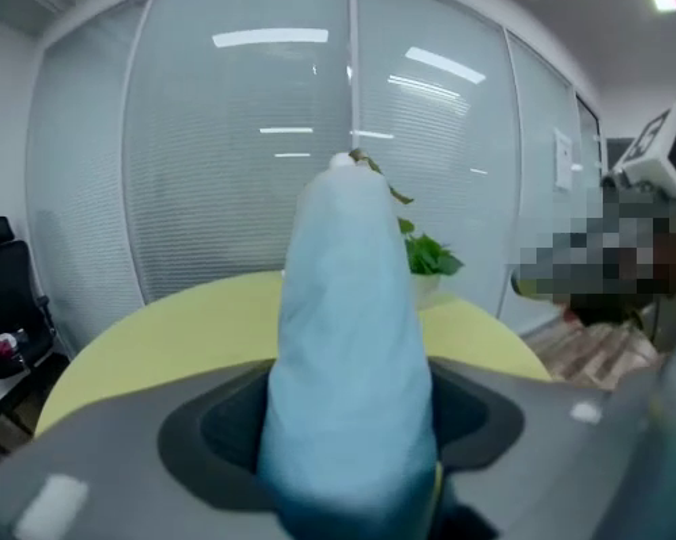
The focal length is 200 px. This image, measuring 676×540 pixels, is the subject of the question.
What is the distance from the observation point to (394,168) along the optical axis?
33.29 inches

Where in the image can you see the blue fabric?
[348,347]

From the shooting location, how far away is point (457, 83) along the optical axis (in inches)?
29.08

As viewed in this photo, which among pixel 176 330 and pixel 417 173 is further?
pixel 417 173

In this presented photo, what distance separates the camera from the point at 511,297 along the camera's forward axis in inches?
49.39

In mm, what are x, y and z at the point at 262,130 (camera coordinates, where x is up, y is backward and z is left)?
(566, -699, 312)

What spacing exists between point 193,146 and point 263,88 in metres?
0.383

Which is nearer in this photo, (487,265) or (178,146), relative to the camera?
(178,146)

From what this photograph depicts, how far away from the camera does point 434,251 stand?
0.478m

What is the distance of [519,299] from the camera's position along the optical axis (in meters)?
1.291

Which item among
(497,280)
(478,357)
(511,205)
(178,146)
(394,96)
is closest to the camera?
(478,357)

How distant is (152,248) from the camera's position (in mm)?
755

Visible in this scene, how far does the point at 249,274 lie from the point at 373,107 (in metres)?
0.902

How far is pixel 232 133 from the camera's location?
679 millimetres

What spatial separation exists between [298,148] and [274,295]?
0.598 m

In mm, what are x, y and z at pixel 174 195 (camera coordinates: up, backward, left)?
(312, -710, 710)

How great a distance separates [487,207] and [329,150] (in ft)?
3.071

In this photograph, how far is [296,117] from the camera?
70.4 cm
